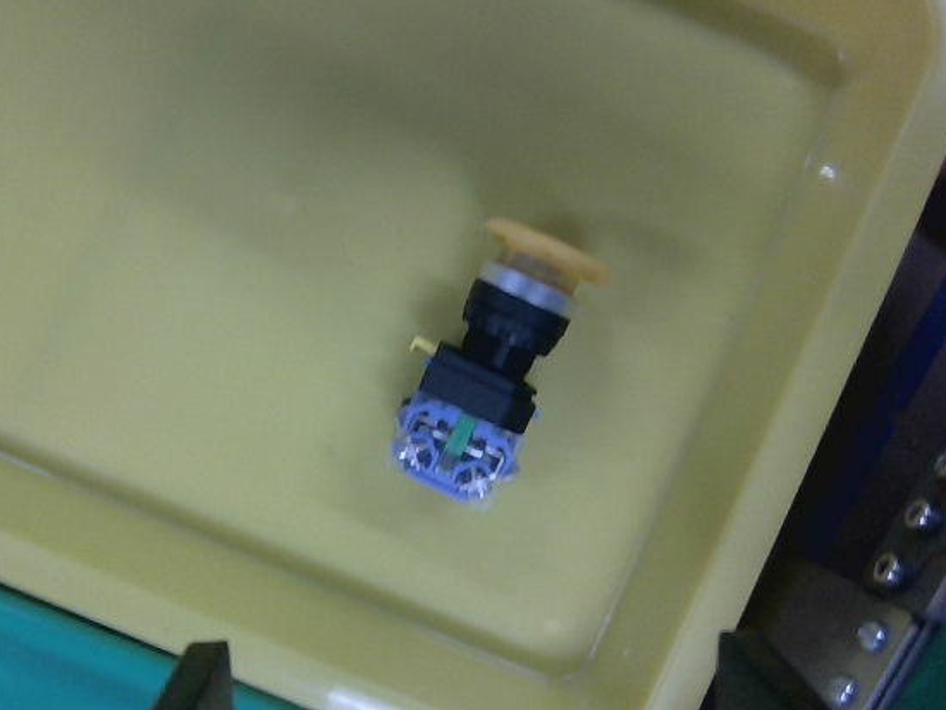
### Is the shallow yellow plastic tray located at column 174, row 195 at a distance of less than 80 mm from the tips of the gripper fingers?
Nope

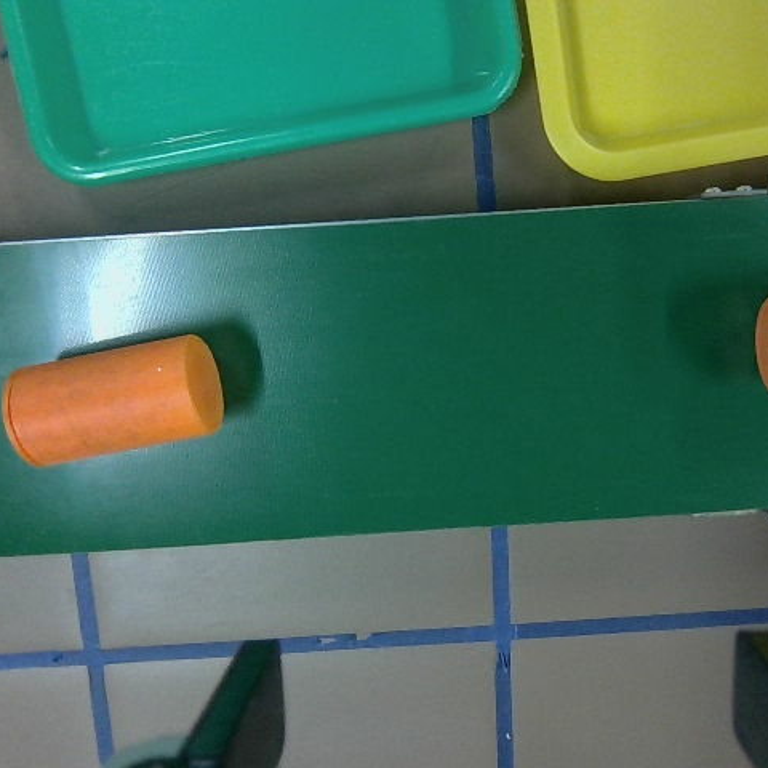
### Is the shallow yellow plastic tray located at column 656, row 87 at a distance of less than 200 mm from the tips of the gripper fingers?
Nope

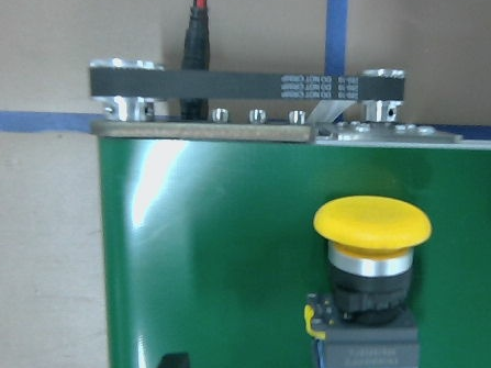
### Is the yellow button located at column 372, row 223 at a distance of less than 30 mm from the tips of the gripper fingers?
Nope

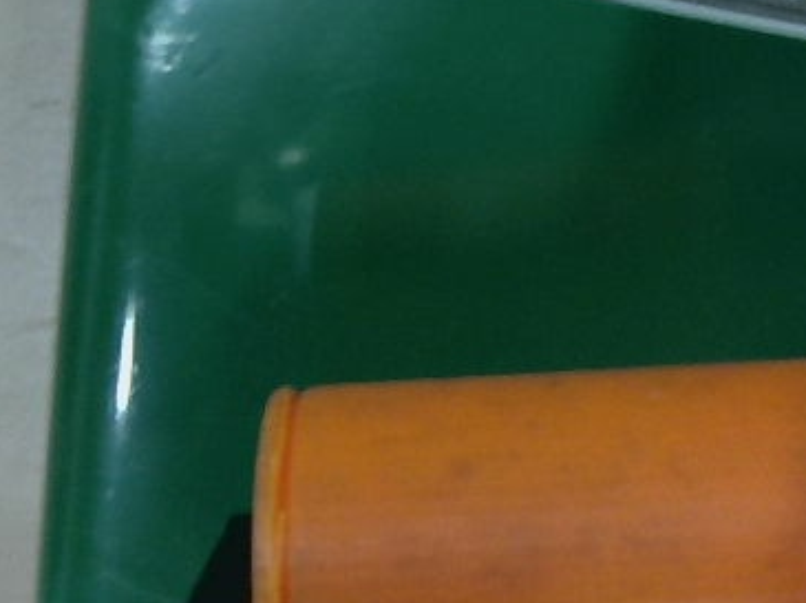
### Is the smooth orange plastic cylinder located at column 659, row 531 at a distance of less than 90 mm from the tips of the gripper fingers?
Yep

